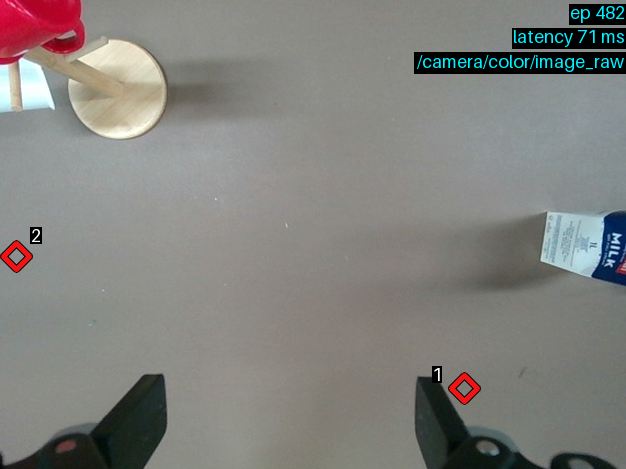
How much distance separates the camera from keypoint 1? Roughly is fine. approximately 61 centimeters
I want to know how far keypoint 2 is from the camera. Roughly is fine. approximately 59 centimeters
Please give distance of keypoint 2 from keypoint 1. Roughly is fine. approximately 66 centimeters
